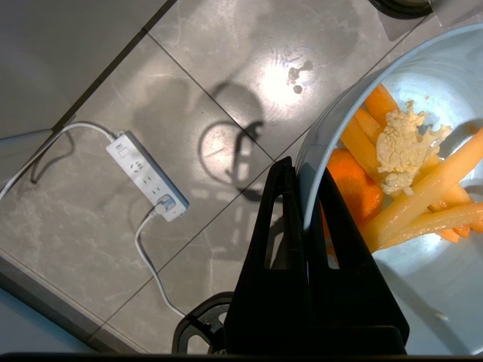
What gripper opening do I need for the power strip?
2.5 inches
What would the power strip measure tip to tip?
8.3 inches
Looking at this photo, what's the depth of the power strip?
26.9 inches
